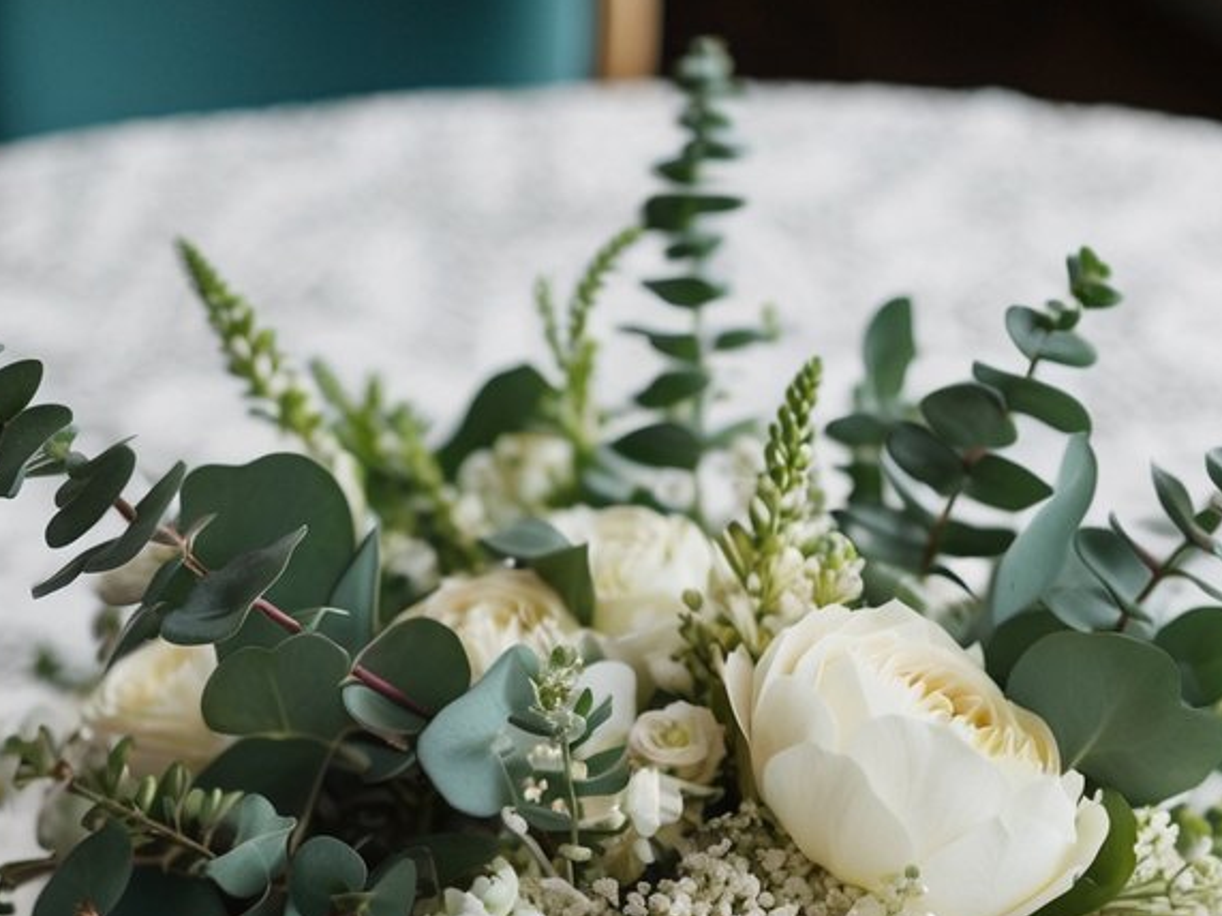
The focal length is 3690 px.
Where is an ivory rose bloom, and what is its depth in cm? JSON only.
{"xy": [912, 767], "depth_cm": 79.1}
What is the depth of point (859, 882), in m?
0.816
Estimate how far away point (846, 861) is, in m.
0.811
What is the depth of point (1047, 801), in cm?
79.6
